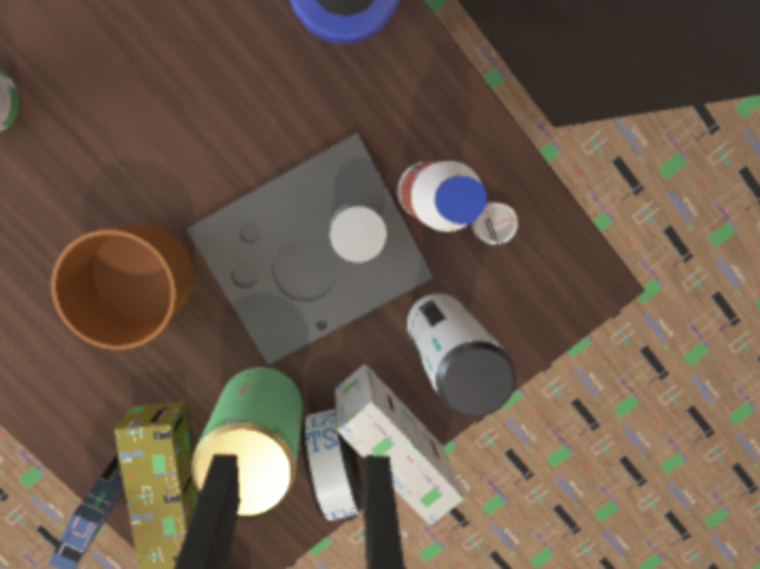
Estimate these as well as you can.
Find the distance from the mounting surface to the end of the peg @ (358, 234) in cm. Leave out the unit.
5
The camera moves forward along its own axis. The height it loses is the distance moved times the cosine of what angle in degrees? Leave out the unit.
14
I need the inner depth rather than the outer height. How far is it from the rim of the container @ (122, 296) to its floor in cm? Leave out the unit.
6
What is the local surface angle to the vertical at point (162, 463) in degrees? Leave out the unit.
89
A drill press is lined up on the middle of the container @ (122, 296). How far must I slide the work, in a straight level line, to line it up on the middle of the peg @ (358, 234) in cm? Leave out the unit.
19
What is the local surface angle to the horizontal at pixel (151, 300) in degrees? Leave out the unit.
0
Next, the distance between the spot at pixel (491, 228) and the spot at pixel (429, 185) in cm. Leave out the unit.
13
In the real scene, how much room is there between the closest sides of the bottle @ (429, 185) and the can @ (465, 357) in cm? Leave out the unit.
7
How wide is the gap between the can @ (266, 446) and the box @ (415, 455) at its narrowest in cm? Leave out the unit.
3
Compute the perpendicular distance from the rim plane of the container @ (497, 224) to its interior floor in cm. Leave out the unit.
1
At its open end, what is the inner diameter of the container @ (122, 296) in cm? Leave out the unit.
9
